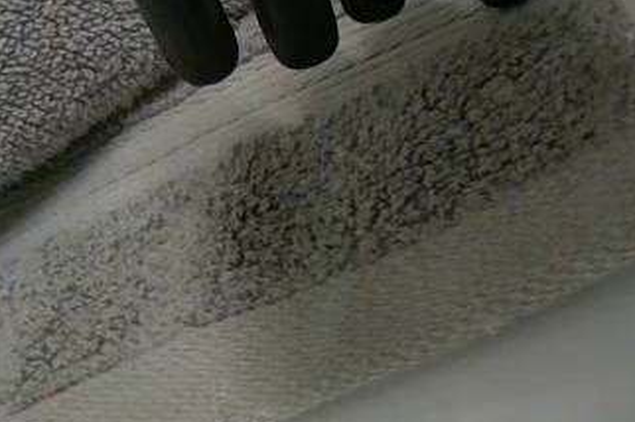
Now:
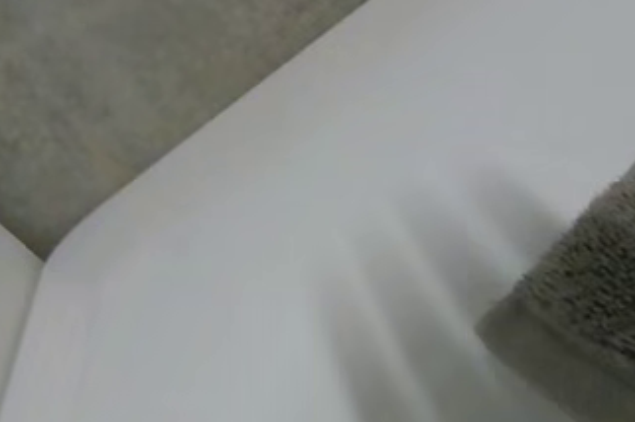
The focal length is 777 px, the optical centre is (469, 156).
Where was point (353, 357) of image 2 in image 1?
out of view
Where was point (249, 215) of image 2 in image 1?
out of view
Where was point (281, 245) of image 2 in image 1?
out of view
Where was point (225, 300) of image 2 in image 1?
out of view
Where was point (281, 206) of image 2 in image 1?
out of view
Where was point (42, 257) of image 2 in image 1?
out of view
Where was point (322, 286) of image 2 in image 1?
out of view
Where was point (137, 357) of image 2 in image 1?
out of view
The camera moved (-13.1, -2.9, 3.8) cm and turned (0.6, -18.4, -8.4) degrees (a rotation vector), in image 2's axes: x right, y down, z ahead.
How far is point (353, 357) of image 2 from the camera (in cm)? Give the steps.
Match in image 1: out of view, so can't triangulate
Estimated depth ≈ 30.8 cm
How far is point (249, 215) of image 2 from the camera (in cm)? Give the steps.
Match in image 1: out of view, so can't triangulate
Estimated depth ≈ 46.2 cm
